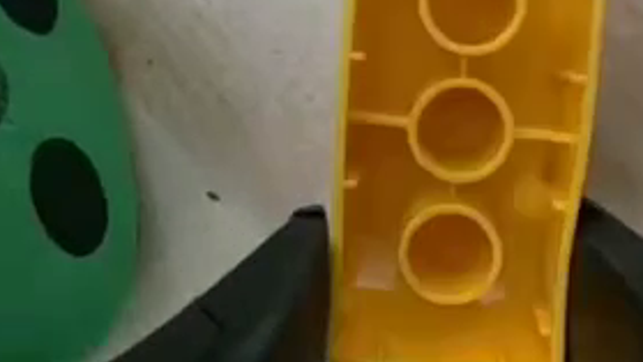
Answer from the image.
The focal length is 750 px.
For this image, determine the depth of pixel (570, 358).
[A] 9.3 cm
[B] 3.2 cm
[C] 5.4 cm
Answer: [A] 9.3 cm
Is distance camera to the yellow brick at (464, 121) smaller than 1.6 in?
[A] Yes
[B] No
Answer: [B] No
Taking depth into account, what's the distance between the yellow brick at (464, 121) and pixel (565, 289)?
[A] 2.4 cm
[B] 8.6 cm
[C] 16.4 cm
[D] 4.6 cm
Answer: [A] 2.4 cm
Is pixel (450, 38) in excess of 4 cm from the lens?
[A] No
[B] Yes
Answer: [B] Yes
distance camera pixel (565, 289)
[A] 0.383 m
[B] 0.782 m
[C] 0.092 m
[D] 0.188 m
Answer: [C] 0.092 m
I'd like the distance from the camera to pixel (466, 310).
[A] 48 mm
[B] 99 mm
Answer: [B] 99 mm
